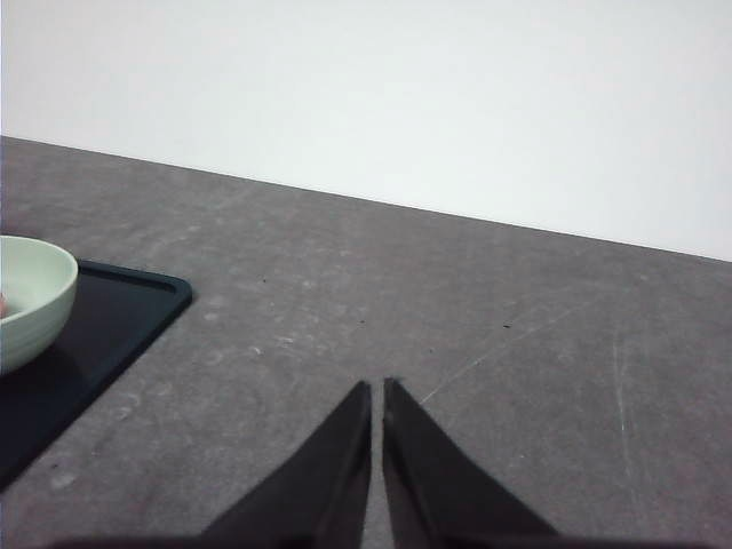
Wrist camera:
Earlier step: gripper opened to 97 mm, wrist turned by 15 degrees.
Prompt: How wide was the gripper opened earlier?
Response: The gripper was opened to 97 mm.

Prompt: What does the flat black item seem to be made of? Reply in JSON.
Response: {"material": "probably plastic"}

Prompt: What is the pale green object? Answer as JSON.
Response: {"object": "bowl"}

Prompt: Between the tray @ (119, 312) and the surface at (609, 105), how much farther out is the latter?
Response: Around 10.2 inches, I think.

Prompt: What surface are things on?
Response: Things are on a flat, mottled dark grey surface with pale scuffs.

